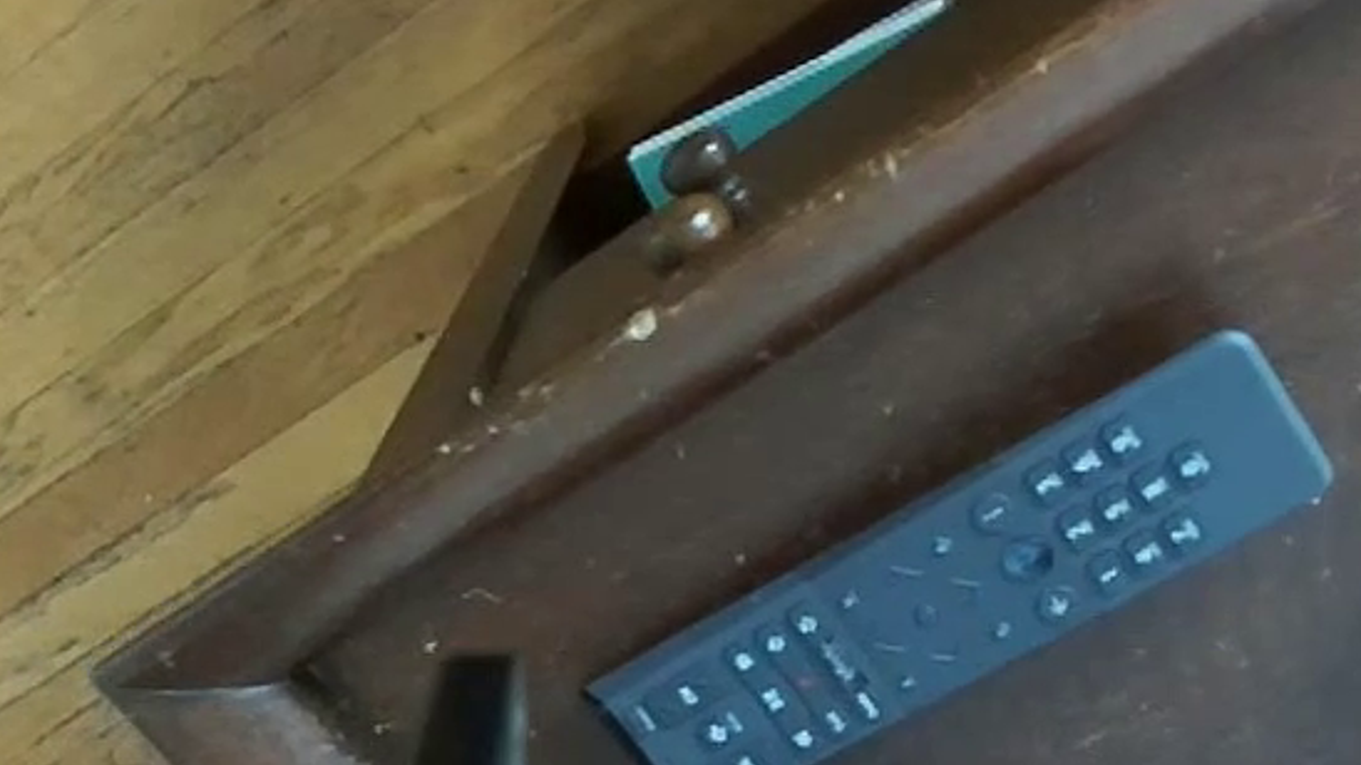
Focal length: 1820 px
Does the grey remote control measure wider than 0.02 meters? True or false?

True.

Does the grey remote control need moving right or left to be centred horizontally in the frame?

Left.

